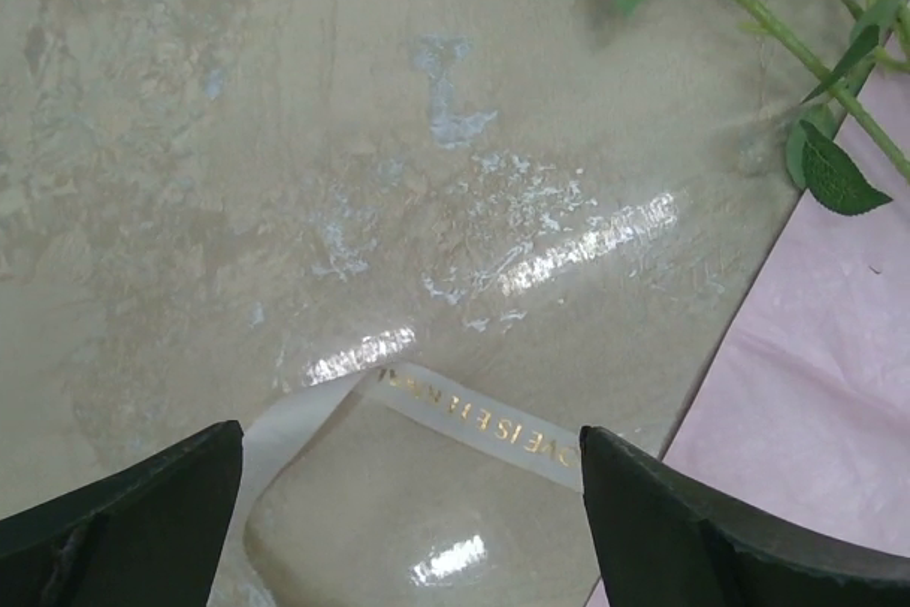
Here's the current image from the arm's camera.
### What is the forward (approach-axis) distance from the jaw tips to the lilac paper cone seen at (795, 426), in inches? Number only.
2.6

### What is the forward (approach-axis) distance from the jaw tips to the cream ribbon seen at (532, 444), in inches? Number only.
2.7

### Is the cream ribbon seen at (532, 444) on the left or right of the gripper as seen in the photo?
right

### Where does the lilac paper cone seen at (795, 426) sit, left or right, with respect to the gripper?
right

